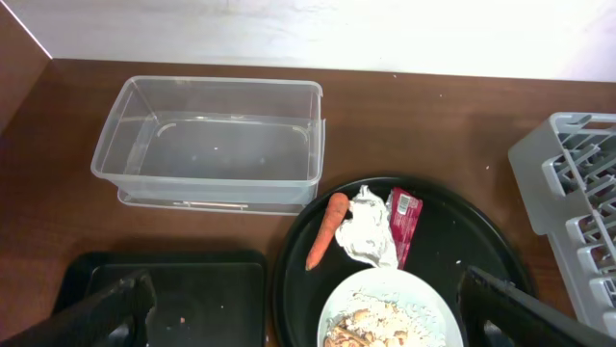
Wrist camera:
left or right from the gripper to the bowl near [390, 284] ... right
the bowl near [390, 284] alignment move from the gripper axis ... right: 5 in; down: 10 in
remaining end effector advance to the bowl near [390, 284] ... 10 in
